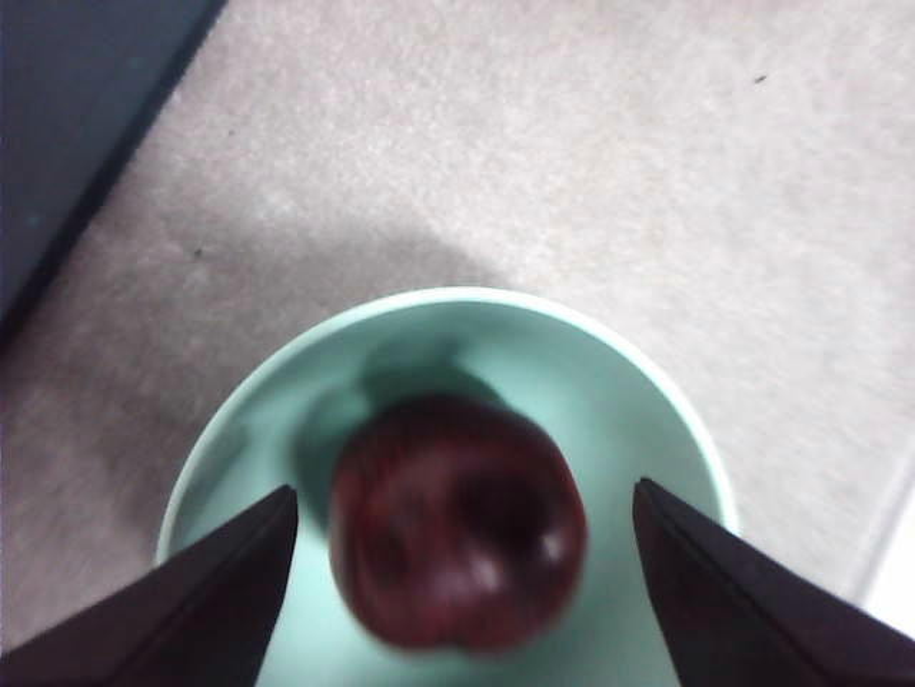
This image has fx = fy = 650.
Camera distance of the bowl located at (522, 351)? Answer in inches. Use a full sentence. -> The bowl located at (522, 351) is at a depth of 6.4 inches.
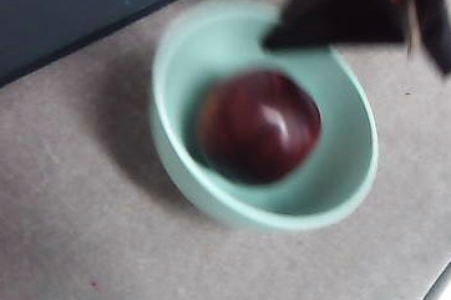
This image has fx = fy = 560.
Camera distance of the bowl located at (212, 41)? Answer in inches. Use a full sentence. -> The bowl located at (212, 41) is at a depth of 12.3 inches.
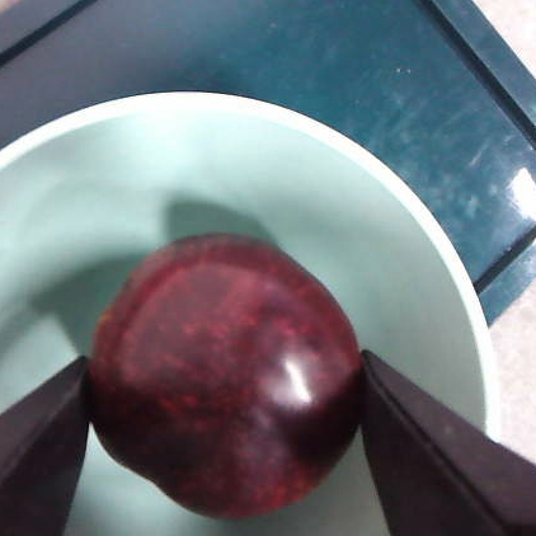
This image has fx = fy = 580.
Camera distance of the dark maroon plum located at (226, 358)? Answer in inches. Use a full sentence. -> The dark maroon plum located at (226, 358) is at a depth of 4.3 inches.
